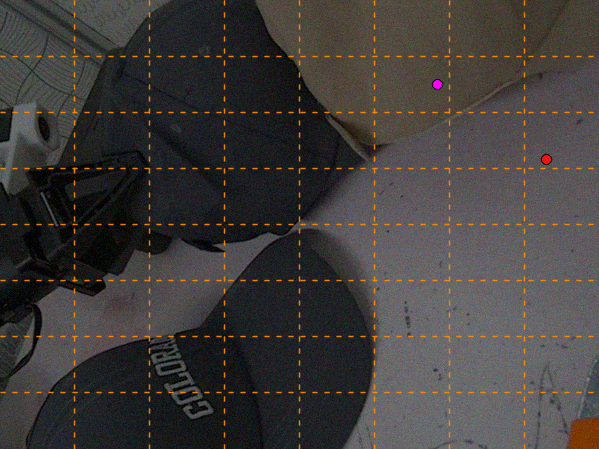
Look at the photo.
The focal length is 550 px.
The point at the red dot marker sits 28.3 centimetres from the camera.
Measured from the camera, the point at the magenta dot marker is 26.9 centimetres away.
